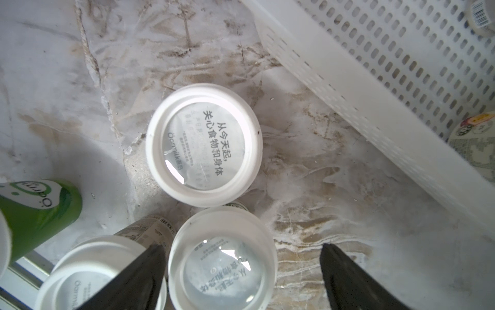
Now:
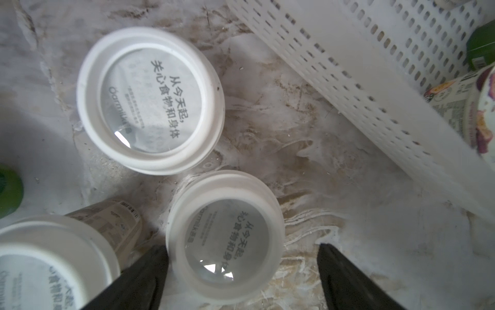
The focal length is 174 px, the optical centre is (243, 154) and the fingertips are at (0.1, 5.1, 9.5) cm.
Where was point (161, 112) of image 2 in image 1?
[208, 152]
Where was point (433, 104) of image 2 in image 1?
[470, 137]
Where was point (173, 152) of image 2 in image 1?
[219, 190]
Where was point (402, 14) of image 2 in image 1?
[436, 43]
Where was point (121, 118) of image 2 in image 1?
[175, 157]
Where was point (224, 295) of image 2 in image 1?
out of view
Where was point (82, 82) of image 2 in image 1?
[151, 133]
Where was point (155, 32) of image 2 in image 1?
[209, 90]
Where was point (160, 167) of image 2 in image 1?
[207, 203]
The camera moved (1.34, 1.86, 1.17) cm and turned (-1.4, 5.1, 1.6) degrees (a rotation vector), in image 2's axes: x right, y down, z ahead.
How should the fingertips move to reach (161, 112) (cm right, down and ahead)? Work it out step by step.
In image 1: (208, 152)
Lens distortion: small
Without the rotation = (208, 152) rotated by (1.4, -5.1, -1.6) degrees = (191, 149)
Parallax in y = 149 - 112 = 37 px
Pixels from centre = 149 - 154 = -5 px
Depth = (focal length * move down - pixels from centre * move ahead) / parallax = (174 * 1.86 - (-5) * 1.17) / 37 = (323.64 - (-5.85)) / 37 = 329.49 / 37 = 8.9 cm
Right of the camera ~ -4.2 cm
Down from the camera ~ -2.0 cm
Offset = (right, down, depth) - fingertips = (-4.2, -2.0, 8.9) - (0.1, 5.1, 9.5) = (-4.3, -7.1, -0.6) cm
Would the fingertips close on that exact spot? no
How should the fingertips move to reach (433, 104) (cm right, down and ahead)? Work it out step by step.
In image 1: (470, 137)
Lens distortion: small, but non-square pixels can throw off triangulation
Depth ~ 16.2 cm
Right of the camera ~ 17.7 cm
Down from the camera ~ -4.3 cm
Offset = (right, down, depth) - fingertips = (17.7, -4.3, 16.2) - (0.1, 5.1, 9.5) = (17.6, -9.4, 6.7) cm
Would the fingertips close on that exact spot? no
